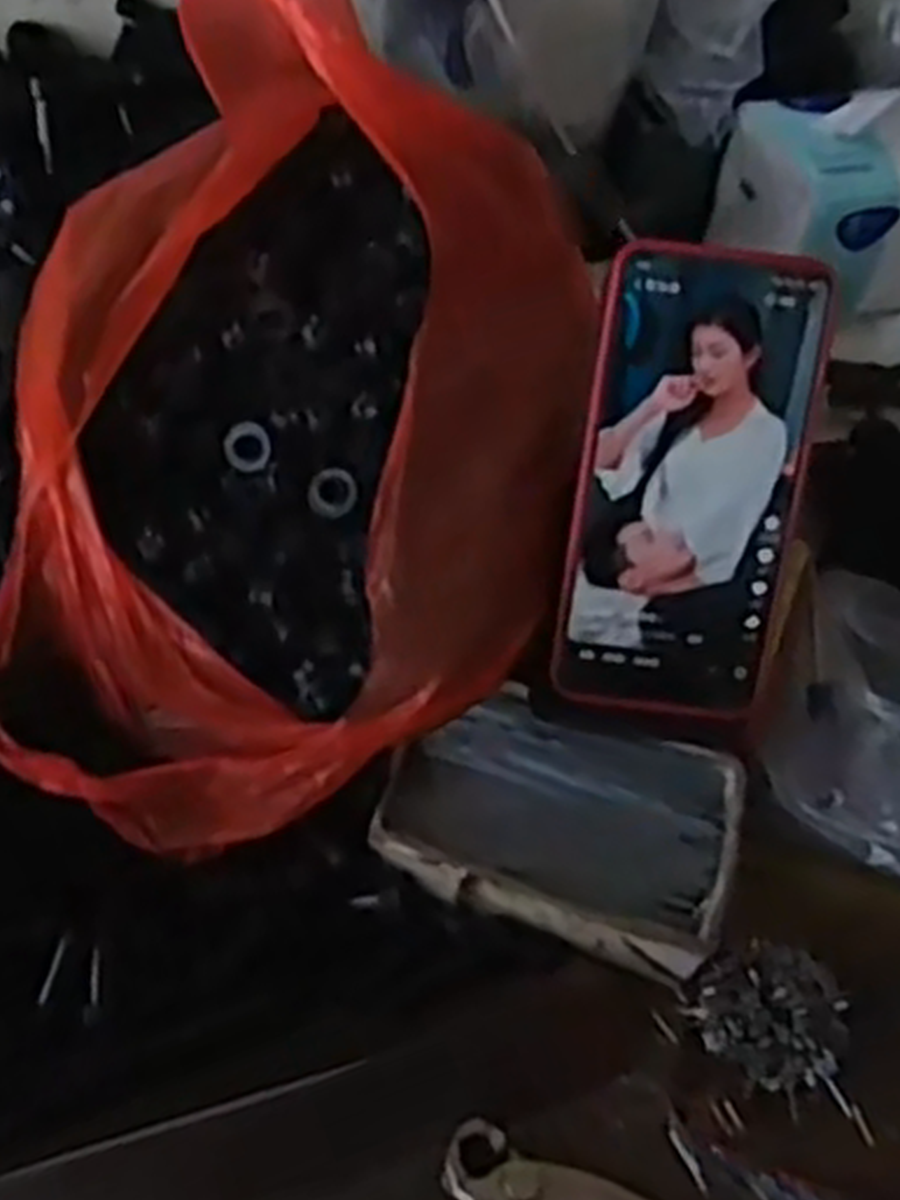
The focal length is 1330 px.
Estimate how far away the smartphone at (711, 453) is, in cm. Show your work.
Opposite edges: (726, 249), (660, 716)
Actual size across the line of sight ≈ 16.5 cm
Size in pixels = √((726 − 660)² + (716 − 249)²) = 472 px
Depth = focal length × actual size / size in pixels = 1330 × 16.5 / 472 = 46.5 cm
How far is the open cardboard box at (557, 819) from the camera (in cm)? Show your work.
Opposite edges: (389, 779), (732, 883)
Actual size across the line of sight ≈ 13.4 cm
Size in pixels = √((732 − 389)² + (883 − 779)²) = 358 px
Depth = focal length × actual size / size in pixels = 1330 × 13.4 / 358 = 49.8 cm
